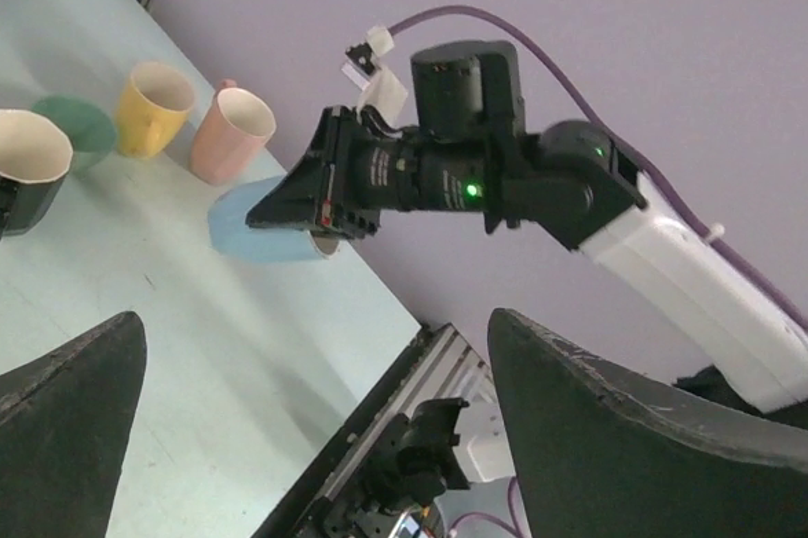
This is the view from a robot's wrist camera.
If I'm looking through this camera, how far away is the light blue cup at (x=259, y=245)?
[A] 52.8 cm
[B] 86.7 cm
A
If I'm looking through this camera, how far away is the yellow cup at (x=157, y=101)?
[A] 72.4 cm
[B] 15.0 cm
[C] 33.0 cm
A
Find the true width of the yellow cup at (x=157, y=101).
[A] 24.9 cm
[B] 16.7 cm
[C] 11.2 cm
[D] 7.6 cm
D
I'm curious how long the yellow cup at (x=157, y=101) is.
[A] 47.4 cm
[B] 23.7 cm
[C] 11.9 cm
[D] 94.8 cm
C
